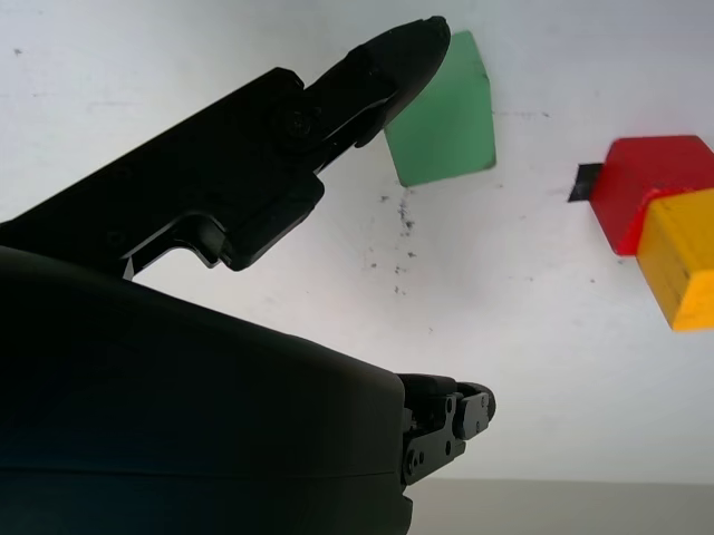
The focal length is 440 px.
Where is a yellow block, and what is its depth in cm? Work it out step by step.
Position in the image: (675, 253)
Edge pixels: (675, 195), (675, 330)
Apparent size = 330 − 195 = 135 px
Actual size ≈ 6.5 cm
Distance from the camera = focal length × actual size / apparent size = 440 × 6.5 / 135 = 21.2 cm
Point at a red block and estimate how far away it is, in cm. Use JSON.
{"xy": [645, 169], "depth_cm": 22.1}
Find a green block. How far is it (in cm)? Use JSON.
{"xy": [440, 138], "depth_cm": 19.2}
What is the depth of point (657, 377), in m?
0.43
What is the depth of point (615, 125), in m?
0.24
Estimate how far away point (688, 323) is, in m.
0.21
